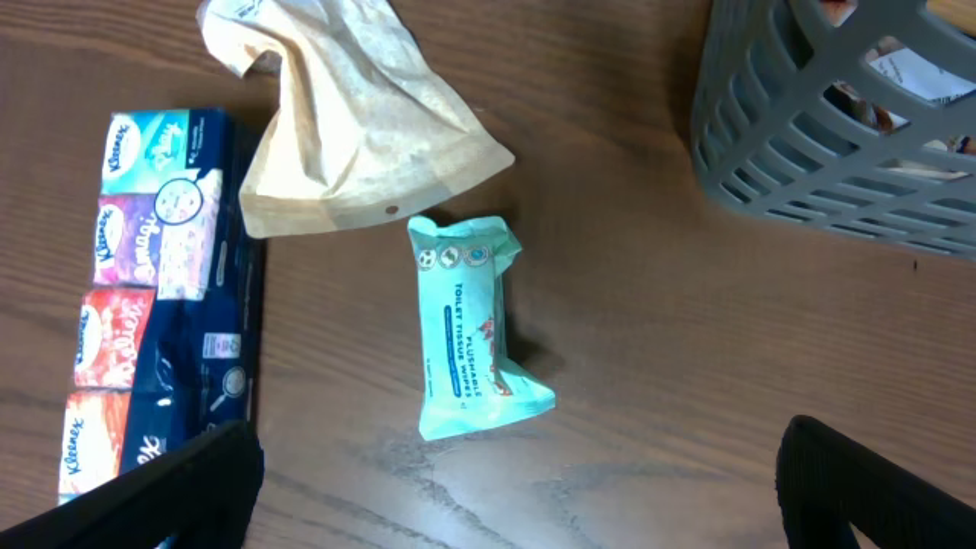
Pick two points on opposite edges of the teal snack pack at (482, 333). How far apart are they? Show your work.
Physical size: about 11.7 cm
Opposite edges: (475, 219), (488, 428)
Apparent size = sqrt((488 - 475)^2 + (428 - 219)^2) = 209 px
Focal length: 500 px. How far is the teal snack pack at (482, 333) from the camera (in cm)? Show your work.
Distance = focal length * physical size / apparent size = 500 * 11.7 / 209 = 28.0 cm
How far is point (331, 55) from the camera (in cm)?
29.1
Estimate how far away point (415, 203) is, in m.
0.29
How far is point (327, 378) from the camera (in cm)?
31.2
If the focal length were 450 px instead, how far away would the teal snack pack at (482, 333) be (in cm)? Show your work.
Distance = focal length * physical size / apparent size = 450 * 11.7 / 209 = 25.2 cm
